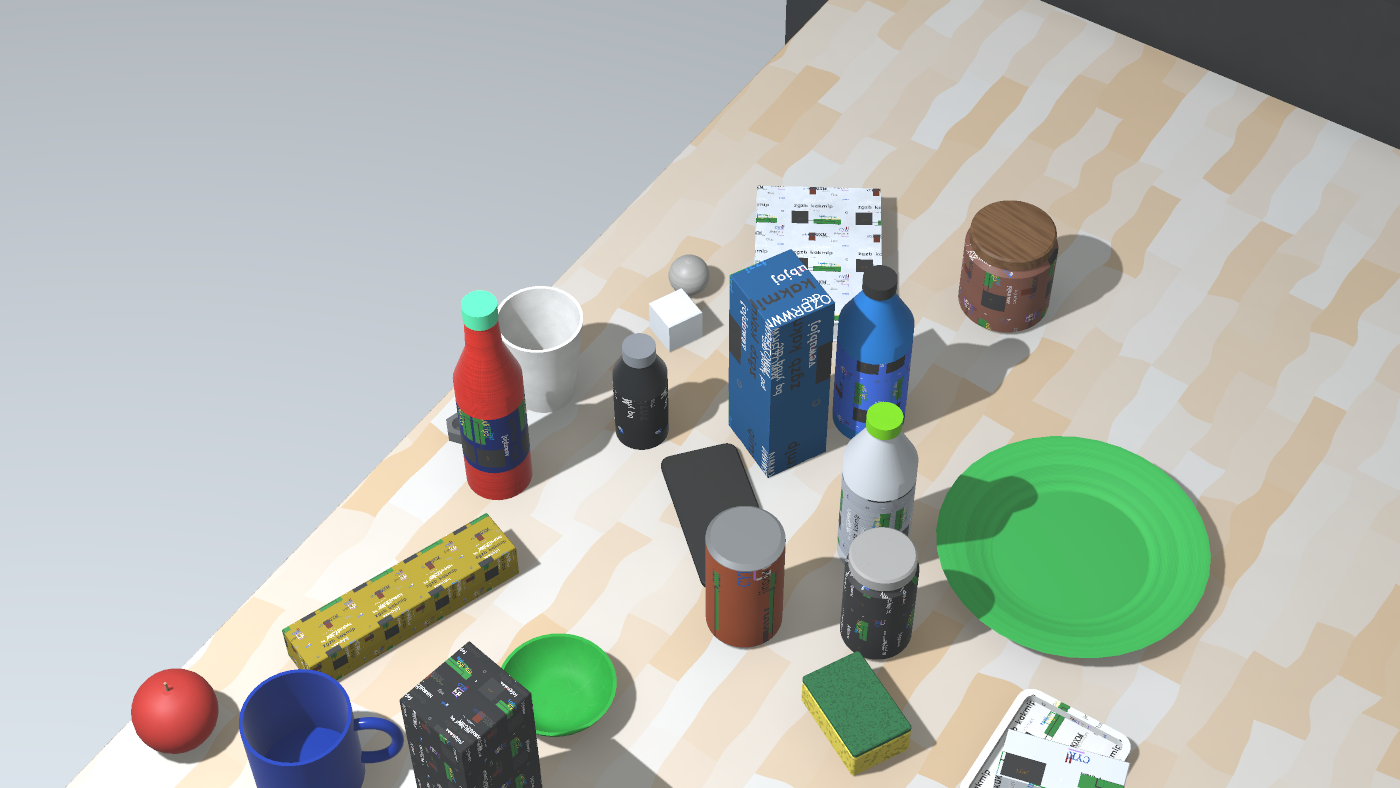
- the box at pixel (403, 600) to the mug at pixel (306, 730) straight line: 0.13 meters
- camera distance difference the spot at (1226, 135) vs the bottle at pixel (872, 351): 0.35 meters
- the mug at pixel (306, 730) depth estimate: 1.84 meters
- 3D dist the spot at (1047, 447) to the bottle at pixel (872, 351): 0.20 meters
- the box at pixel (403, 600) depth estimate: 1.88 meters
- the spot at (1047, 447) distance from lens: 2.01 meters
- nearest to cam (the spot at (810, 631)|the spot at (327, 509)): the spot at (810, 631)
